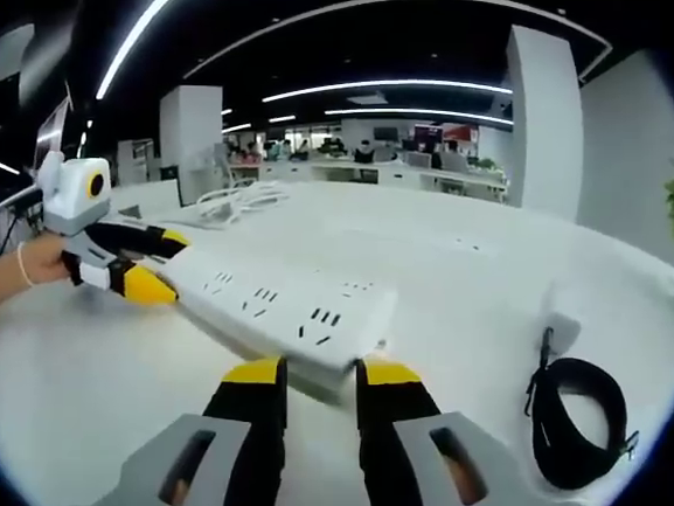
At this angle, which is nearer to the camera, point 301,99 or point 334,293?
point 334,293

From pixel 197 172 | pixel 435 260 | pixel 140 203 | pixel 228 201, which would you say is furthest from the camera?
pixel 197 172

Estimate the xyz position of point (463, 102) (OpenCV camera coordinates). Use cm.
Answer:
(259.0, -300.5, 378.3)

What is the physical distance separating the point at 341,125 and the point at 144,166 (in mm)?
4314

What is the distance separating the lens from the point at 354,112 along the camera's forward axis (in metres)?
4.563

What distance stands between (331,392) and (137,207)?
2.082 m

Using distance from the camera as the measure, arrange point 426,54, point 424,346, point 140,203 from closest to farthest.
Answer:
point 424,346
point 140,203
point 426,54

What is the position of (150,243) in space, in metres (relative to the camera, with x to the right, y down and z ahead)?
(-0.212, -0.011, 0.221)

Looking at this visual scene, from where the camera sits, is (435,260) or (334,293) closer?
(334,293)

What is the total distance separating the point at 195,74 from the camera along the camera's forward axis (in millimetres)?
3031

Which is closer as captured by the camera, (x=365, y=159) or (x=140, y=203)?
(x=140, y=203)

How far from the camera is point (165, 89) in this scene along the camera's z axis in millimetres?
3092

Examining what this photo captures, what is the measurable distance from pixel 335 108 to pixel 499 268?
524.5 cm

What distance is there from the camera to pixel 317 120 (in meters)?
4.647

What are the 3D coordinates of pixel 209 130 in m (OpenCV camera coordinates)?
(-2.318, -2.281, 3.686)

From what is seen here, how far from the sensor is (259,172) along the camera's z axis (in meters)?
2.883

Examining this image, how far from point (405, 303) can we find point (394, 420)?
0.139 metres

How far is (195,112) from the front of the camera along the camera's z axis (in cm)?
338.9

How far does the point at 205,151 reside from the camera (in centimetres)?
373.7

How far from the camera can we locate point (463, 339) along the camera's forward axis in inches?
5.85

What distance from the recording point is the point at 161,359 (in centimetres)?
12.3

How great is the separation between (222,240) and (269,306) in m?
0.234

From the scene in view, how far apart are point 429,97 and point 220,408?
5500 mm
